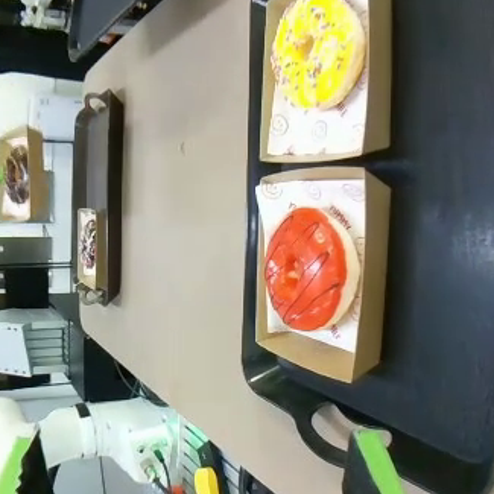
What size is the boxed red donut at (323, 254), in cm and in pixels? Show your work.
Physical size ~ 15.2 cm
Edge pixels: (323, 167), (323, 374)
Apparent size = 374 - 167 = 207 px
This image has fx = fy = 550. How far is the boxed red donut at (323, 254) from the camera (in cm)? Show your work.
Distance = focal length * physical size / apparent size = 550 * 15.2 / 207 = 40.4 cm
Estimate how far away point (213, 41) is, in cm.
60.2
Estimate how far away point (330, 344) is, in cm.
40.2
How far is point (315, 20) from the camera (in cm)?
37.4
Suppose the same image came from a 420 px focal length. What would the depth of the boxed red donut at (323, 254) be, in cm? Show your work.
Distance = focal length * physical size / apparent size = 420 * 15.2 / 207 = 30.8 cm
